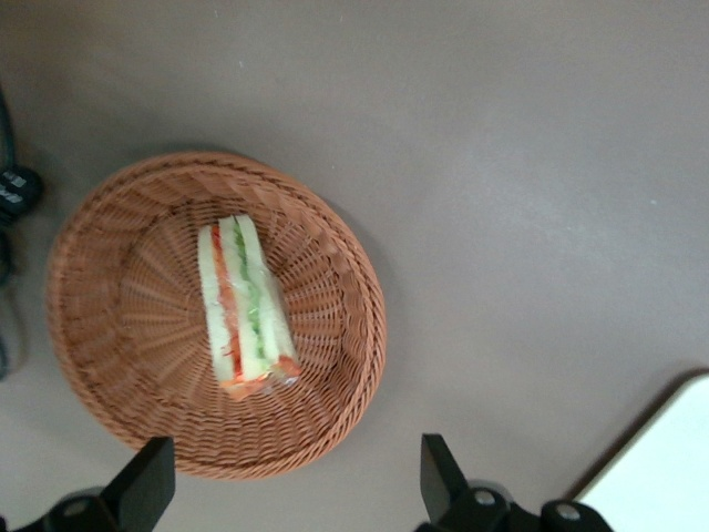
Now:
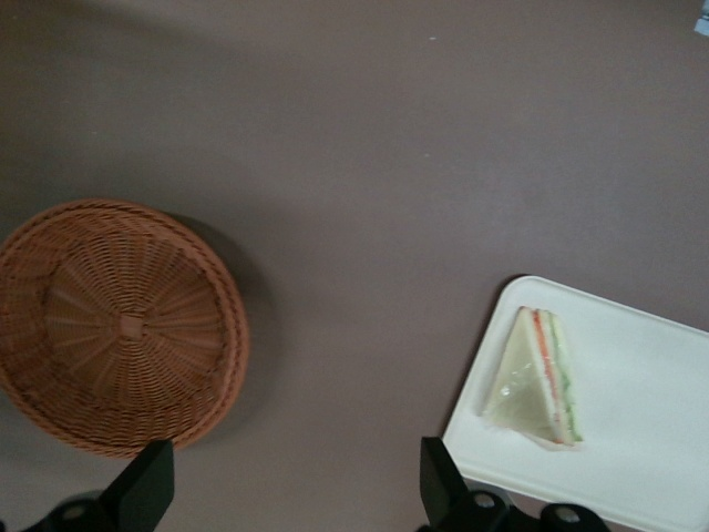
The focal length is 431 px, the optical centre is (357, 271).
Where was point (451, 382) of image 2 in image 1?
[580, 468]
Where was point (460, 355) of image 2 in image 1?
[602, 441]
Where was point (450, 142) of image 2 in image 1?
[689, 193]
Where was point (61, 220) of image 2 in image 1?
[183, 172]
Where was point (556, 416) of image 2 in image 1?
out of view
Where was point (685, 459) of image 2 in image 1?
out of view
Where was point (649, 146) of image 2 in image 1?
out of view
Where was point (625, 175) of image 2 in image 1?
out of view
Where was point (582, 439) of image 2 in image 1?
out of view
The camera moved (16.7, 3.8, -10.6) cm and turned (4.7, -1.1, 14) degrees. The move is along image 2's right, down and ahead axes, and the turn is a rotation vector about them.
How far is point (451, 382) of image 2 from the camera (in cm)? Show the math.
Match in image 1: (580, 468)
Lens distortion: small
Corrected for the turn = (580, 468) rotated by (-4.7, 1.1, -14) degrees = (647, 450)
Parallax in x = 647 - 451 = 196 px
Pixels from centre = 647 - 357 = 290 px
Depth = (focal length * move right - pixels from centre * move ahead) / parallax = (431 * 16.7 - 290 * (-10.6)) / 196 = (7197.7 - (-3074)) / 196 = 10271.7 / 196 = 52.4 cm
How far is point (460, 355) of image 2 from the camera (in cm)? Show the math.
Match in image 1: (602, 441)
Lens distortion: small
Corrected for the turn = (602, 441) rotated by (-4.7, 1.1, -14) degrees = (661, 416)
Parallax in x = 661 - 460 = 201 px
Pixels from centre = 661 - 357 = 304 px
Depth = (focal length * move right - pixels from centre * move ahead) / parallax = (431 * 16.7 - 304 * (-10.6)) / 201 = (7197.7 - (-3222.4)) / 201 = 10420.1 / 201 = 51.8 cm
